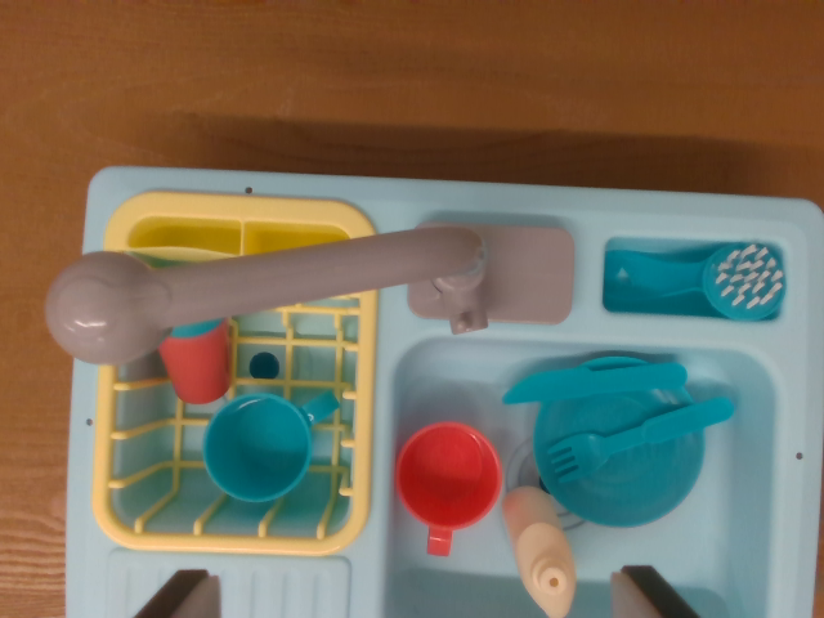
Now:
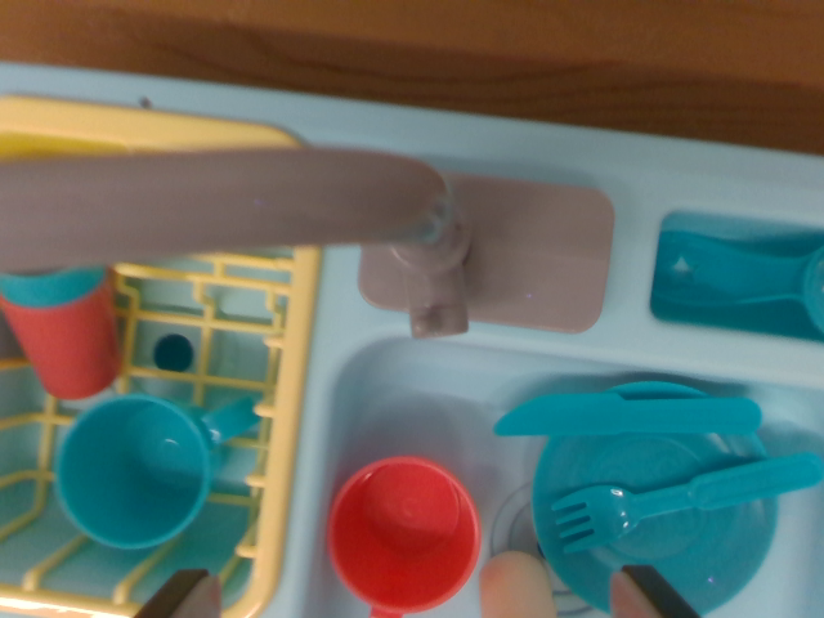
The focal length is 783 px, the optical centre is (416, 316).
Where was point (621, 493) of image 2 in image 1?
[595, 438]
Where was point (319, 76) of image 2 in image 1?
[348, 154]
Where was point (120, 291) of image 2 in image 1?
[229, 324]
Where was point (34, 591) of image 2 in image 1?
[200, 535]
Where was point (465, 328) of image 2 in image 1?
[486, 325]
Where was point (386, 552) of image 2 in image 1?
[433, 495]
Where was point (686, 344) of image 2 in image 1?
[629, 326]
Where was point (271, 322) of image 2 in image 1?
[335, 337]
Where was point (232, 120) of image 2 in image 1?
[311, 200]
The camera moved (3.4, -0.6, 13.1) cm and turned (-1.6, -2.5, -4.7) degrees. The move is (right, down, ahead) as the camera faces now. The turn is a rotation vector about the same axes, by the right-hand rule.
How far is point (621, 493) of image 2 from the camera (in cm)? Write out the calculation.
Same point in image 1: (595, 438)
Lens distortion: small
Corrected for the turn = (595, 438) rotated by (1.6, 2.5, 4.7) degrees = (621, 433)
Disparity in y = 433 - 493 = -60 px
Pixels from centre = 433 - 316 = 117 px
Depth = (focal length × move down - pixels from centre × move ahead) / disparity = (783 × (-0.6) - 117 × 13.1) / (-60) = (-469.8 - 1532.7) / (-60) = -2002.5 / (-60) = 33.4 cm
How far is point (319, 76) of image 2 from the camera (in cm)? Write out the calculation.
Same point in image 1: (348, 154)
Lens distortion: small
Corrected for the turn = (348, 154) rotated by (1.6, 2.5, 4.7) degrees = (396, 128)
Disparity in x = 396 - 319 = 77 px
Pixels from centre = 396 - 416 = -20 px
Depth = (focal length × move right - pixels from centre × move ahead) / disparity = (783 × 3.4 - (-20) × 13.1) / 77 = (2662.2 - (-262)) / 77 = 2924.2 / 77 = 38.0 cm
